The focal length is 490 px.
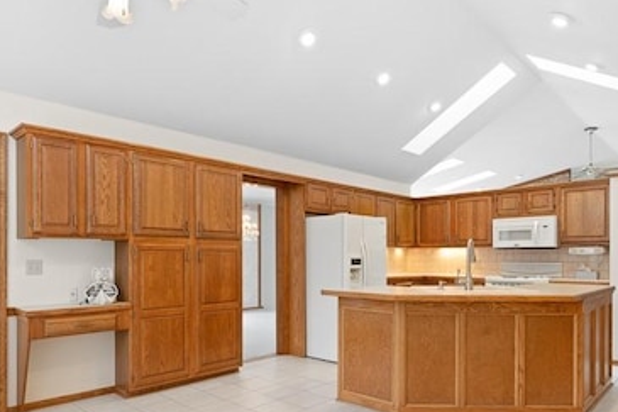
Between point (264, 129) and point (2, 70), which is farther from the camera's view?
point (264, 129)

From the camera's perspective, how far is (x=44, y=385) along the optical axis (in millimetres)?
3763

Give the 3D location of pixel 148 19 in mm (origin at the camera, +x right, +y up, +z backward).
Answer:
(-1164, 1316, -3630)

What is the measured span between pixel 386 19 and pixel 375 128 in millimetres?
1747

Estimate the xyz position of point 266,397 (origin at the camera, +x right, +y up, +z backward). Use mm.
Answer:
(-375, -1694, -4099)

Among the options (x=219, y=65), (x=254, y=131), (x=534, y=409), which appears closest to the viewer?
(x=534, y=409)

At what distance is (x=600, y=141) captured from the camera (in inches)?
373

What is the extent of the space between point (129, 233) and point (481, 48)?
13.0 ft

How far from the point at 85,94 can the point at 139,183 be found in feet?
2.73

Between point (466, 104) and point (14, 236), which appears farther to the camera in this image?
point (466, 104)

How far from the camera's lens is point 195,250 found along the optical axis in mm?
4672

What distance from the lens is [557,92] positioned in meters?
6.73

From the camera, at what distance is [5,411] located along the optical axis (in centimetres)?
352

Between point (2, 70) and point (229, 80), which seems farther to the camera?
point (229, 80)

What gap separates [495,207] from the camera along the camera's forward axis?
7136 millimetres

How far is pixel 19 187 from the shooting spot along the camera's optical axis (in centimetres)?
373

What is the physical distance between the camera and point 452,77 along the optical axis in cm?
573

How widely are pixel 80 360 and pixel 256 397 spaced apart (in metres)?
1.57

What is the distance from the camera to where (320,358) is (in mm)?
5684

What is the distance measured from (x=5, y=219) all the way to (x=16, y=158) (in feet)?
1.61

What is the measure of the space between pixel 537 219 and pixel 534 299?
10.9 ft

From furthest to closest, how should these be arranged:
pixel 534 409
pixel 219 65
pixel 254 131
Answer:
pixel 254 131
pixel 219 65
pixel 534 409

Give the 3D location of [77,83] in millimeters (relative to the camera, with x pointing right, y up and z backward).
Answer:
(-1863, 956, -3948)
